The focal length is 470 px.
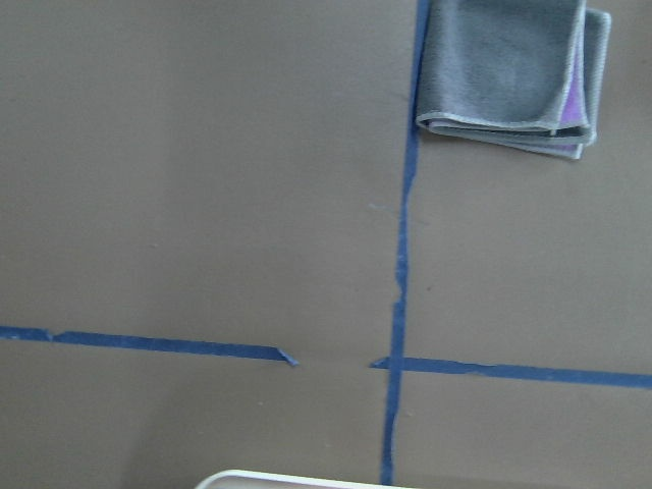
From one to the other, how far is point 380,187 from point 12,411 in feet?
1.099

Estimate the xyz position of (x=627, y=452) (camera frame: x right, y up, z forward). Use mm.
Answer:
(221, -155, 345)

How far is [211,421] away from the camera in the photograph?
1.178 ft

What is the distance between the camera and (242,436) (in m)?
0.357

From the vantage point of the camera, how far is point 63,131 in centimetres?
37.9

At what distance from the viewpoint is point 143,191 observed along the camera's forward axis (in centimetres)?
37.3

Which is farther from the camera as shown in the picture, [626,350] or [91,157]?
[91,157]

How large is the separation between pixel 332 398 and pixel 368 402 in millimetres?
27

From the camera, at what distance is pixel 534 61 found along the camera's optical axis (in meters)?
0.358

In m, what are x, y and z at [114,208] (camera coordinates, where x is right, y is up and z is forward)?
(-0.169, 0.027, 0.373)

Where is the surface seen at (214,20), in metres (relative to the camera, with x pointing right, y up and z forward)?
(-0.091, 0.180, 0.381)

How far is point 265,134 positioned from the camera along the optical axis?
1.223 ft

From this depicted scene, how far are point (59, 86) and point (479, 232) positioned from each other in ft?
1.167

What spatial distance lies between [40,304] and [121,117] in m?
0.161

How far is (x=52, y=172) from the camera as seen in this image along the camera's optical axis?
0.377 meters

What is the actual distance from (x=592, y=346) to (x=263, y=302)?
0.821 ft

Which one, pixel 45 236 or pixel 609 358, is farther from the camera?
pixel 45 236

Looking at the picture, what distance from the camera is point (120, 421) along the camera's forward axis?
0.362m

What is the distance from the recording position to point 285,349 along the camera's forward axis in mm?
361

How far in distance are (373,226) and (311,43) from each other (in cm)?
15.6

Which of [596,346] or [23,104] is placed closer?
[596,346]
